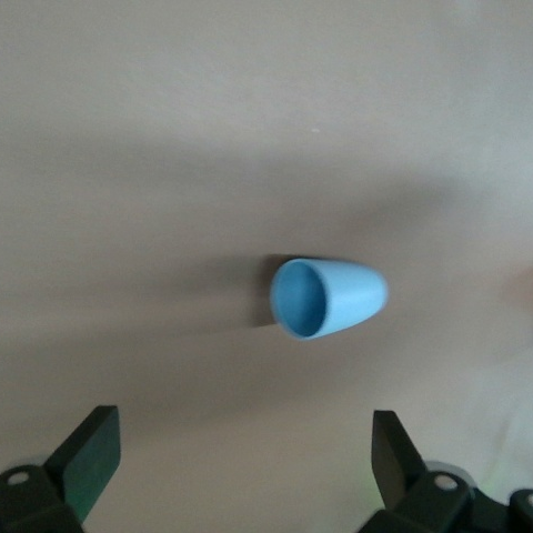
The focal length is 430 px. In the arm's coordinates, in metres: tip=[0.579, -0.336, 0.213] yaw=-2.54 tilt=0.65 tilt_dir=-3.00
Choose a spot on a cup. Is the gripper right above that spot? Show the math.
Cup: pixel (318, 300)
Spot straight below the gripper: (100, 272)
Error right in the picture ~ 0.203 m
Error up in the picture ~ -0.072 m
Picture right, in the arm's axes = (cos(yaw), sin(yaw)) = (cos(-2.54), sin(-2.54)) = (-0.824, -0.566)
Picture up, in the arm's axes = (-sin(yaw), cos(yaw)) = (0.566, -0.824)
Move = error right * picture right + error up * picture up = 0.203 * (-0.824, -0.566) + (-0.072) * (0.566, -0.824) = (-0.208, -0.056) m
New position = tip + move = (0.579, -0.336) + (-0.208, -0.056) = (0.371, -0.392) m
Distance to move = sqrt((-0.208)**2 + (-0.056)**2) = 0.215 m
Lined up (within 0.02 m)? 0.215 >= 0.02, so no
